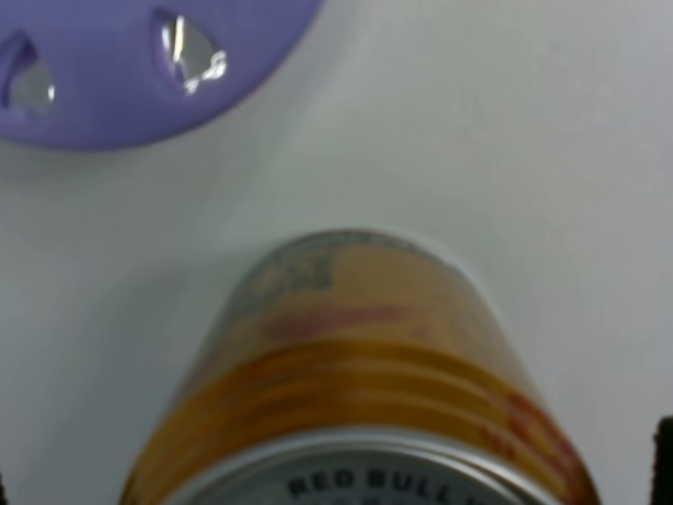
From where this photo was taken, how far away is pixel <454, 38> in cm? From the viewpoint of this photo, pixel <454, 38> is 15.1 cm away.
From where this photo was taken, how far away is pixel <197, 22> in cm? From the viewpoint of this photo, pixel <197, 22> is 10.2 cm away.
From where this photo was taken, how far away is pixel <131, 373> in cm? From the viewpoint of this photo, pixel <131, 373> is 16.7 cm away.
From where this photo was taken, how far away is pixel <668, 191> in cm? From the viewpoint of this photo, pixel <668, 191> is 15.4 cm away.
